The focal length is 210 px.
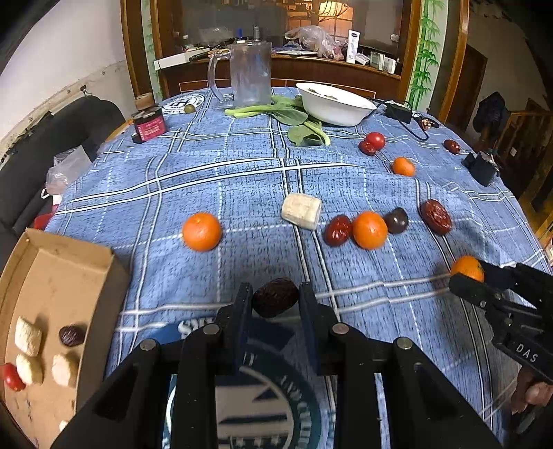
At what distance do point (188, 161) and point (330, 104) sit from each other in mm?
234

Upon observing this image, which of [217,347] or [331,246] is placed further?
[331,246]

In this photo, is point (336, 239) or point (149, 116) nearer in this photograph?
point (336, 239)

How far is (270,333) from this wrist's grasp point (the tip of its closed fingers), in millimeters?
34

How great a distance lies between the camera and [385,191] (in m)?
0.215

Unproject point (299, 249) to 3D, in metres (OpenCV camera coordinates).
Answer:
(0.019, 0.014, 0.177)

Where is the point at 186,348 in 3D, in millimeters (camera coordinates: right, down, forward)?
(-32, 42, 63)

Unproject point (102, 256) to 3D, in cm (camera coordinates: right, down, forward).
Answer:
(-14.1, 1.9, 12.9)

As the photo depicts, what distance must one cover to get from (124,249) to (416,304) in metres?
0.272

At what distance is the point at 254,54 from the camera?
0.900 feet

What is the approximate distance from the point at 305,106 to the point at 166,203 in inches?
11.17

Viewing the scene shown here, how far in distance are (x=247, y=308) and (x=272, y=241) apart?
89 mm

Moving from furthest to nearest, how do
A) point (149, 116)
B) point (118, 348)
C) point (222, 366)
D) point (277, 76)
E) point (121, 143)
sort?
point (277, 76) > point (121, 143) > point (149, 116) > point (118, 348) > point (222, 366)

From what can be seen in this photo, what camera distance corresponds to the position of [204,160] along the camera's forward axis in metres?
0.210

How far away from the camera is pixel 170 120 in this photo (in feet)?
1.178

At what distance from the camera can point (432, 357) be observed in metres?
0.112

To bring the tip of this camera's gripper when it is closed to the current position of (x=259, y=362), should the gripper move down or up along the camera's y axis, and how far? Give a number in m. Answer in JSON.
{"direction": "down", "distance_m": 0.051}

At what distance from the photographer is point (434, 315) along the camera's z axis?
0.441 ft

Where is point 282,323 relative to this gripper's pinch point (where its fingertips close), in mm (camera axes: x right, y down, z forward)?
(5, 28, 8)

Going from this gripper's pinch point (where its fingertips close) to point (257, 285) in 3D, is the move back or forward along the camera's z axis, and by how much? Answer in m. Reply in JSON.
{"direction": "forward", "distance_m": 0.026}

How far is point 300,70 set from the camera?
69.0 centimetres

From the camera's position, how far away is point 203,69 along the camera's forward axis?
2.461ft

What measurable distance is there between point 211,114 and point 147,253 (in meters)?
0.322

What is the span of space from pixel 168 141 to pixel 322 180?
0.797 feet

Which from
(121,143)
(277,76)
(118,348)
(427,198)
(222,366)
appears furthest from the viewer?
(277,76)

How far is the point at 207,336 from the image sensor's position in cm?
7.2

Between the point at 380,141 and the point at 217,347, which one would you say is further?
the point at 380,141
